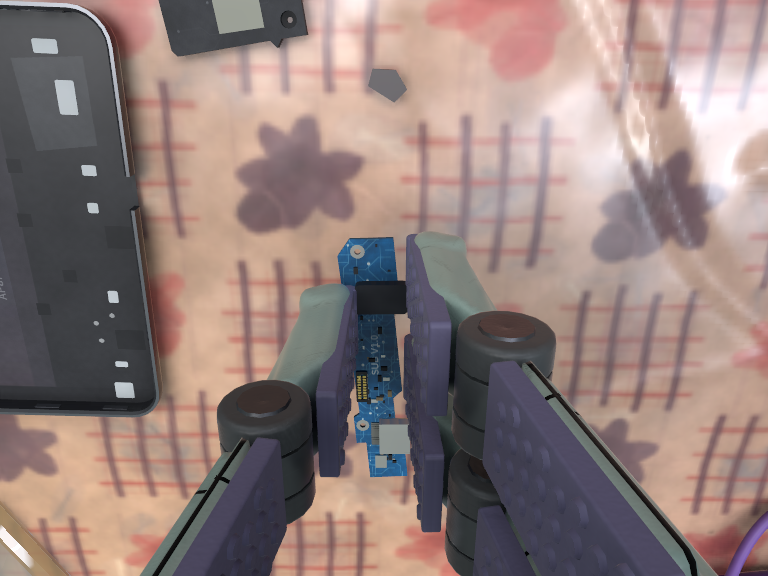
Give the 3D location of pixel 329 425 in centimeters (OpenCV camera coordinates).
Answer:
(-0.9, 2.3, 10.0)

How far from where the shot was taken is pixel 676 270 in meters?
0.184

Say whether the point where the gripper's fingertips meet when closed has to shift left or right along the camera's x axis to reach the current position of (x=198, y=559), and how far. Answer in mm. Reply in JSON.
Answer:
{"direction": "left", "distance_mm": 20}

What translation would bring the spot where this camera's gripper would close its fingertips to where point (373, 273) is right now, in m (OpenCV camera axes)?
(-0.002, -0.018, 0.011)

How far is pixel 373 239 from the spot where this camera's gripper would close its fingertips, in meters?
0.027

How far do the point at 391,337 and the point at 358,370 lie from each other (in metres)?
0.013

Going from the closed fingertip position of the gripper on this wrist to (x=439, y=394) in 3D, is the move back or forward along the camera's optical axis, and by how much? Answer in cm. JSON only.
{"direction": "back", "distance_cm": 3.2}

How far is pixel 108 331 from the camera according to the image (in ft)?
0.623

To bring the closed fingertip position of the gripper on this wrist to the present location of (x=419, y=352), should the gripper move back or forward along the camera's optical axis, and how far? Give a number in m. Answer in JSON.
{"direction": "back", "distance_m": 0.026}

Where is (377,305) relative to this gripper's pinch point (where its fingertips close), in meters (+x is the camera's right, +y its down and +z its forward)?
(-0.001, -0.010, 0.011)

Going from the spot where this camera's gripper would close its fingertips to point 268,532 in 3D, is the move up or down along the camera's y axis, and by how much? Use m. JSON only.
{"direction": "down", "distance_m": 0.021}

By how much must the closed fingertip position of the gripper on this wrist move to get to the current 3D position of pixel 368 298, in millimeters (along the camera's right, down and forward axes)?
(-3, -12, 11)

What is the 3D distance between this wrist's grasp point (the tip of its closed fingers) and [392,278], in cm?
2.0

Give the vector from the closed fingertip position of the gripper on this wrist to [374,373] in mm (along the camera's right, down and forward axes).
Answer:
(-2, 8, 22)

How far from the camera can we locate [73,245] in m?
0.178

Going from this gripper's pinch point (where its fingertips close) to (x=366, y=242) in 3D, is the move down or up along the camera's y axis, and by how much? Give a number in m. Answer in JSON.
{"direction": "up", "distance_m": 0.025}

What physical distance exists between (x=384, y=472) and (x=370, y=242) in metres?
0.067

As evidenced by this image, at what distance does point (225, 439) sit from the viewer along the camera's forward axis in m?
0.090

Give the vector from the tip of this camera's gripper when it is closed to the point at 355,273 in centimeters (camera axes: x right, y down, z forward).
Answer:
(-0.6, -1.8, 1.0)
